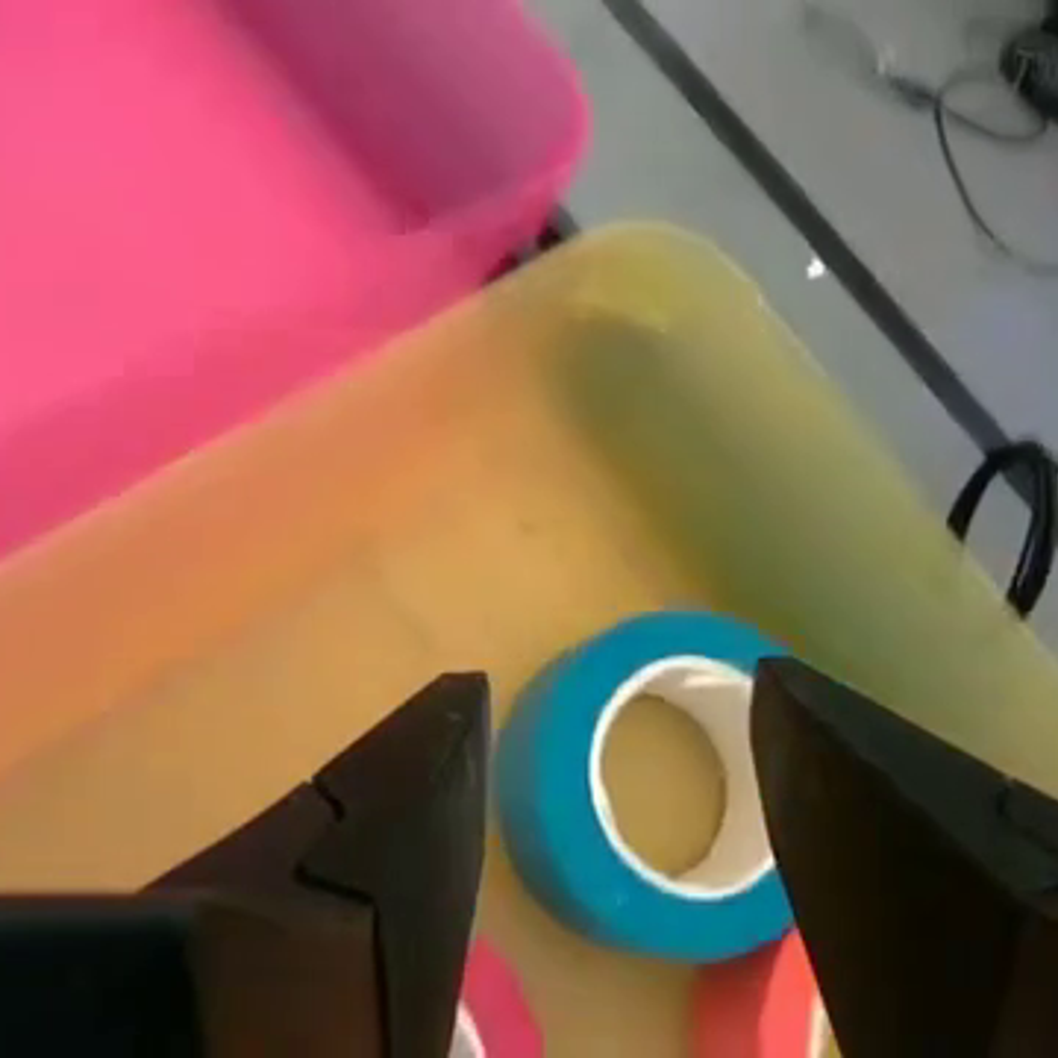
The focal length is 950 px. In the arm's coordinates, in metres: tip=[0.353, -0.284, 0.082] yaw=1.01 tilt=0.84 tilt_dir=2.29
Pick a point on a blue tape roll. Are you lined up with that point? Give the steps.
Blue tape roll: pixel (577, 865)
Spot straight below the gripper: (451, 804)
Error right in the image ≈ 0.018 m
Error up in the image ≈ -0.011 m
Image right, in the arm's axes = (cos(yaw), sin(yaw)) = (cos(1.01), sin(1.01)) = (0.532, 0.847)
Image up, in the arm's axes = (-sin(yaw), cos(yaw)) = (-0.847, 0.532)
Move = error right * image right + error up * image up = 0.018 * (0.532, 0.847) + (-0.011) * (-0.847, 0.532) = (0.019, 0.009) m
New position = tip + move = (0.353, -0.284) + (0.019, 0.009) = (0.372, -0.275) m
Distance to move = sqrt(0.019^2 + 0.009^2) = 0.021 m
Lined up (within 0.02 m)? 0.021 >= 0.02, so no
